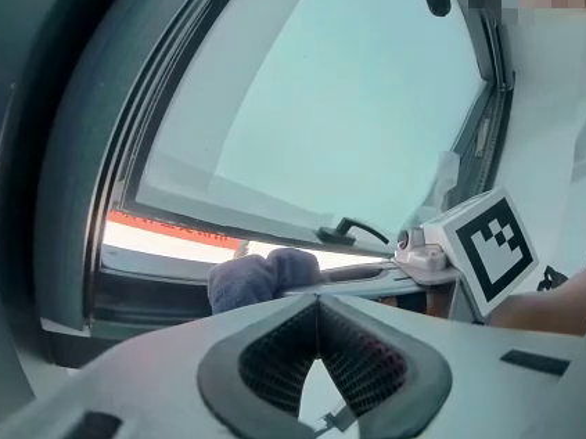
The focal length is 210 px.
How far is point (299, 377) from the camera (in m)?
0.09
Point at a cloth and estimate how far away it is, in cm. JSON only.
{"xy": [261, 280], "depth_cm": 13.6}
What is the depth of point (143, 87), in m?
0.16
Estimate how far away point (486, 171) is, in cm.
59.2
